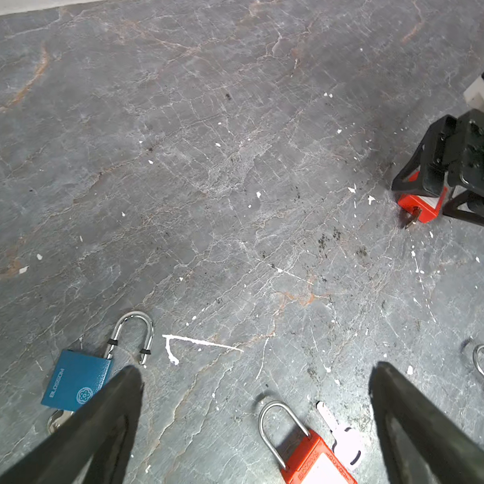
Which direction, right or left as seen in the image, should the key at (412, 219) be nudged to get it farther from the blue padlock at (77, 379)? -> Right
Someone named the side of the key at (412, 219) that the blue padlock at (77, 379) is on and got it wrong. Which side did they name, left or right? -> Right
If someone wrongly assumed the blue padlock at (77, 379) and the key at (412, 219) were equally far from the camera, would they underestimate or overestimate how big the blue padlock at (77, 379) is compared with the key at (412, 219)? -> Overestimate
To drag a selection box from the center of the key at (412, 219) to the center of the blue padlock at (77, 379) in top-origin pixel coordinates, would the y displacement be negative or positive? -> Positive
In a camera coordinate system whose z axis points into the scene, would the blue padlock at (77, 379) sit at a higher z than the key at (412, 219)? -> No
With y measured upward from the image's bottom edge, is the y of the blue padlock at (77, 379) greater than the y of the key at (412, 219)? -> No
